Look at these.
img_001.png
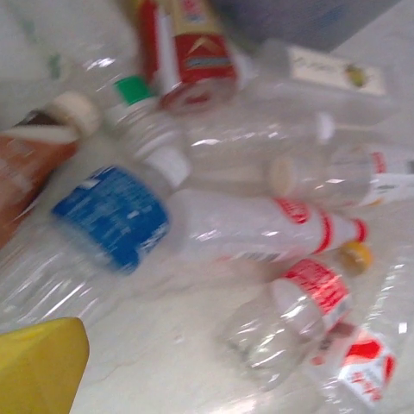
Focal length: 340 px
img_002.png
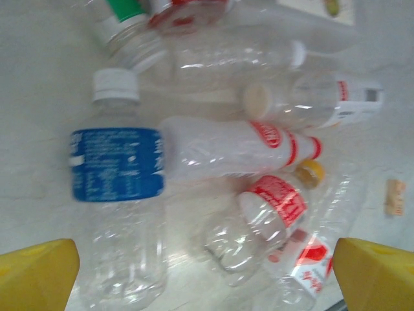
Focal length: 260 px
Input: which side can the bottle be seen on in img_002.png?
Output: right
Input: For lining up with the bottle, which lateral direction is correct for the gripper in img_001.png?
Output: right
